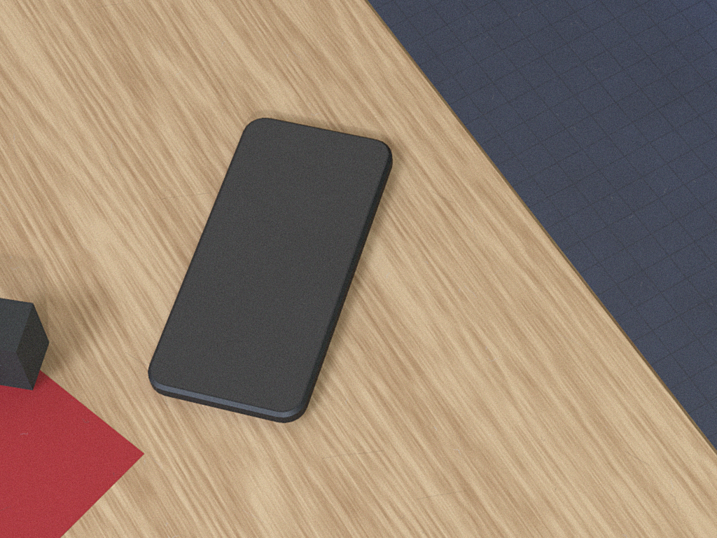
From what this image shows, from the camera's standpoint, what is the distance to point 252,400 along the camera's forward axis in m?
0.840

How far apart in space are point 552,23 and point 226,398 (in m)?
1.173

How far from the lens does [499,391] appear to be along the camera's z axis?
0.843 meters

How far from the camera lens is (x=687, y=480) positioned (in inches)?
32.08

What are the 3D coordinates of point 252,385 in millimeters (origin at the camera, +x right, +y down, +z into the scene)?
(-44, 48, 844)

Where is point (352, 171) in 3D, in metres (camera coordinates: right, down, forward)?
(-0.003, -0.043, 0.898)

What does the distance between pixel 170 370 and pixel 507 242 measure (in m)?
0.156

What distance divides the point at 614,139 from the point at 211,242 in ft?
3.418

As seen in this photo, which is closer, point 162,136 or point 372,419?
point 372,419

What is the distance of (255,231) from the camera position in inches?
34.83

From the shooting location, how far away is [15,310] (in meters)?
0.844

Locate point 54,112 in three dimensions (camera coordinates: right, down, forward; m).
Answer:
(-0.140, -0.072, 0.938)

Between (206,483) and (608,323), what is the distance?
0.591ft

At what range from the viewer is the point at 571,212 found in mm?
1837

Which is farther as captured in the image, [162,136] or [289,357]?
[162,136]

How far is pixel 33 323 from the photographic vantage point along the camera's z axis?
0.849 m

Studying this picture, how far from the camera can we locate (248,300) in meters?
0.866

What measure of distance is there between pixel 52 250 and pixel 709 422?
933 mm

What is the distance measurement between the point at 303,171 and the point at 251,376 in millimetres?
104

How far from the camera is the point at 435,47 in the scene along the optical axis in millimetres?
1949
